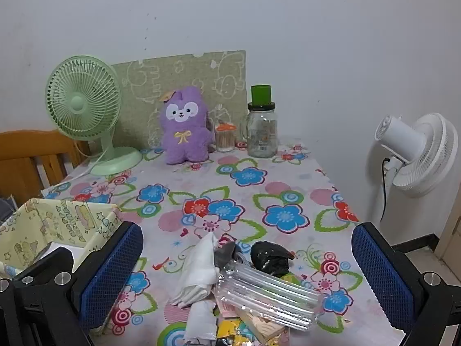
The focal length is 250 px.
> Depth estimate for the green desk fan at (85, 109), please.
50.1 centimetres.
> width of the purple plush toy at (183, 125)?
12.7 centimetres.
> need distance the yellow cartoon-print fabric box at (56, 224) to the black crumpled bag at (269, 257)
34.0 centimetres.
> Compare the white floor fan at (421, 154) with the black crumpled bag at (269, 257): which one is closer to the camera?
The black crumpled bag.
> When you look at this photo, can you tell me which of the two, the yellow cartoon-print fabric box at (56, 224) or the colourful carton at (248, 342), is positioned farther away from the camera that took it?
The yellow cartoon-print fabric box.
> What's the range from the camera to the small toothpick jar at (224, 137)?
70.7 centimetres.
